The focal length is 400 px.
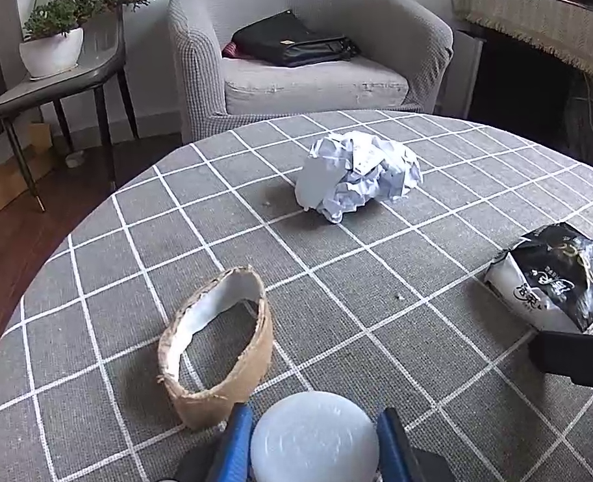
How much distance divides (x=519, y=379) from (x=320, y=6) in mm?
1361

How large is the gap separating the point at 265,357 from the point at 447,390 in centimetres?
6.7

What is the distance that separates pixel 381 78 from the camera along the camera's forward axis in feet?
3.233

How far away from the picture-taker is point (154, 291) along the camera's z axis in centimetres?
16.9

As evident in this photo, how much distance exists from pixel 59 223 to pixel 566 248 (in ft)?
4.338

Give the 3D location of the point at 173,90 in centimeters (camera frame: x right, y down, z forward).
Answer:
(-48.4, -61.1, 145.9)

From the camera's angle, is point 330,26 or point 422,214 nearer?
point 422,214

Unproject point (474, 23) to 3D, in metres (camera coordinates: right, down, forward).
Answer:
(0.660, -0.881, 1.280)

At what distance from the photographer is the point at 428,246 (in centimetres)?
19.3

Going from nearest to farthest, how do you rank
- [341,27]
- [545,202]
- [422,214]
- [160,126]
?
1. [422,214]
2. [545,202]
3. [341,27]
4. [160,126]

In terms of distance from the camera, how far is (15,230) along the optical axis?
1.127 meters

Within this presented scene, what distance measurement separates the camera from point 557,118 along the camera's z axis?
135.4 cm

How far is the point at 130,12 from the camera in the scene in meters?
1.206

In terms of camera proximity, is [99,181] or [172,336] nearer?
[172,336]

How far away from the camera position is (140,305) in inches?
6.38

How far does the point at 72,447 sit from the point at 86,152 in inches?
66.19

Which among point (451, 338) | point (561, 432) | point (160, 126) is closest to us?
point (561, 432)

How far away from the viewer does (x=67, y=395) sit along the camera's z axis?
0.414 feet

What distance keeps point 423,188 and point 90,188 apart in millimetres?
1326

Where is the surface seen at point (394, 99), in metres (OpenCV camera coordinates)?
(0.254, -0.387, 1.006)

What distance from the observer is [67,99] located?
138.3cm

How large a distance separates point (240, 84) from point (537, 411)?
92.8 cm

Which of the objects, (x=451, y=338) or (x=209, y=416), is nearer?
(x=209, y=416)
